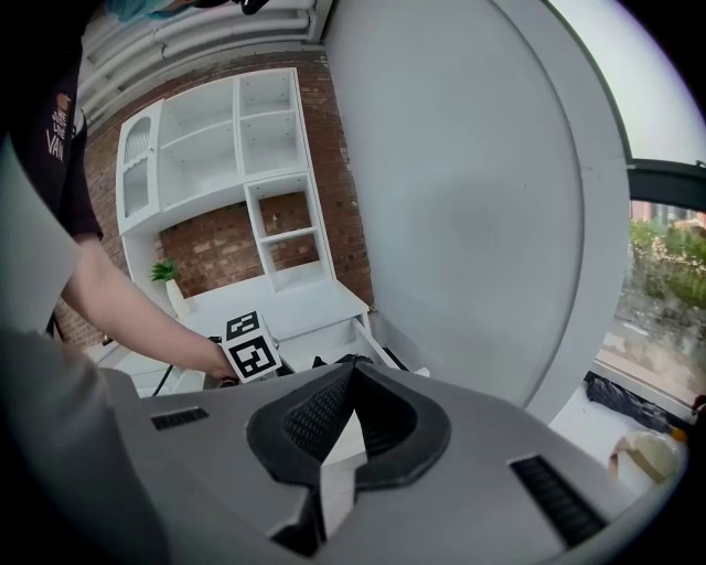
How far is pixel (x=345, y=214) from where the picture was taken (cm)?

That's 104.1 cm.

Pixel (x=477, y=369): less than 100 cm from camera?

yes

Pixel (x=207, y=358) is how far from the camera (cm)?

Around 18.4 cm.

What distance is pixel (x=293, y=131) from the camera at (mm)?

695 mm.

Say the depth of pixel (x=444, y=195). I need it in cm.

It's 44.5 cm away.

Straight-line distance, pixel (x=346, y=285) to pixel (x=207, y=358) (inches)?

I'd say 38.7 in.

